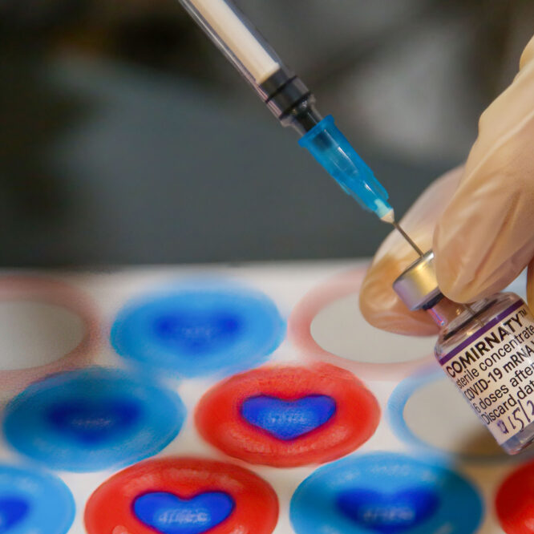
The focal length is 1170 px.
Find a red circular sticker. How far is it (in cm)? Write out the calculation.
Position in the image: (288, 414)
Endpoints: (195, 419), (378, 411)
Size in the image = sqrt((378 - 195)**2 + (419 - 411)**2) = 183 px
Real size ~ 3.4 cm
Depth = focal length * real size / size in the image = 1170 * 3.4 / 183 = 21.7 cm
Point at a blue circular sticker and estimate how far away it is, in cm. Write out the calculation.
Position in the image: (198, 330)
Endpoints: (111, 335), (283, 325)
Size in the image = sqrt((283 - 111)**2 + (335 - 325)**2) = 172 px
Real size ~ 3.5 cm
Depth = focal length * real size / size in the image = 1170 * 3.5 / 172 = 23.8 cm
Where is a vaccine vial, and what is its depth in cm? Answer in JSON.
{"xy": [497, 360], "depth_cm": 18.7}
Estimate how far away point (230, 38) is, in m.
0.192
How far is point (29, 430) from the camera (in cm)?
21.5
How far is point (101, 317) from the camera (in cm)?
23.9
